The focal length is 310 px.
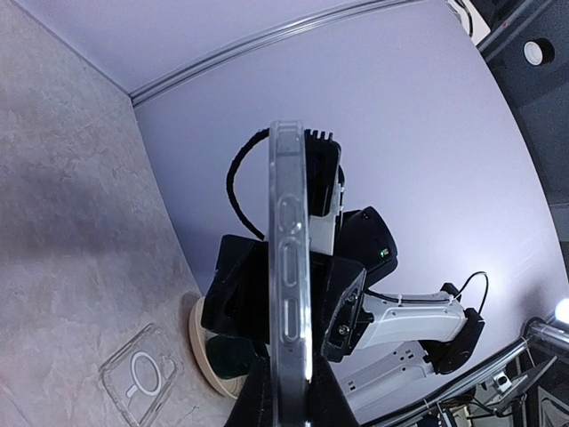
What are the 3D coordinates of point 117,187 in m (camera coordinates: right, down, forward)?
(-0.267, -0.043, 0.451)

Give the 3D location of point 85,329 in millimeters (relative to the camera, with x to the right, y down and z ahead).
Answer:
(-198, 114, 253)

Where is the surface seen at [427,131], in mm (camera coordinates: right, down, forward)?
(349, -204, 703)

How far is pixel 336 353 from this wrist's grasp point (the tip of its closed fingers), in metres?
0.116

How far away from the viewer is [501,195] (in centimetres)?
68.9

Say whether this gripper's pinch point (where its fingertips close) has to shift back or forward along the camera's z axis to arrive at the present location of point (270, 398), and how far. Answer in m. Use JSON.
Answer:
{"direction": "back", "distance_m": 0.026}

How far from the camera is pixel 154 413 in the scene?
28.4cm

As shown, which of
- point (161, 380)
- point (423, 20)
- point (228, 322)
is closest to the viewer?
point (228, 322)

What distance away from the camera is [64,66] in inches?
14.62

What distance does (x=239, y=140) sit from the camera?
71.6 centimetres

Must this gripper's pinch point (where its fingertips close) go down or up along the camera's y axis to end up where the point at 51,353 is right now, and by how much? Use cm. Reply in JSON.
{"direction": "down", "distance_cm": 6.6}

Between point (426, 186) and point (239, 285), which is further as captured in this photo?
point (426, 186)

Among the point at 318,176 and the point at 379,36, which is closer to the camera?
the point at 318,176

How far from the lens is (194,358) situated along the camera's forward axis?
449 mm

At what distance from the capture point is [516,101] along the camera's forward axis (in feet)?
7.017

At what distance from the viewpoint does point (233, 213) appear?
70.7 cm

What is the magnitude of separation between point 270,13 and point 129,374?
75.1 cm

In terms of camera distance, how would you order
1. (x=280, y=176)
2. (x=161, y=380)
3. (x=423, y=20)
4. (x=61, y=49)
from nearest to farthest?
(x=280, y=176), (x=161, y=380), (x=61, y=49), (x=423, y=20)

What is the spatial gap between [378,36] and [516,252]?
2.246ft

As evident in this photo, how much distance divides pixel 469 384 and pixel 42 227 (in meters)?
0.940

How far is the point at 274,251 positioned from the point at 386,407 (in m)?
0.811

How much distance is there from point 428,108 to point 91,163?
0.739 meters

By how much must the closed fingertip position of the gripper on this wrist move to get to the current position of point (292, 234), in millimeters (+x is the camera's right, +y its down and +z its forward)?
(0, -45, -11)

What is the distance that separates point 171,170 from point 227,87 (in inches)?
9.62

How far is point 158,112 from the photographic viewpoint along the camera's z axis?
28.65 inches

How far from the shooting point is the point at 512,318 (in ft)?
2.203

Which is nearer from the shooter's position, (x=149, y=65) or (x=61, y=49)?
(x=61, y=49)
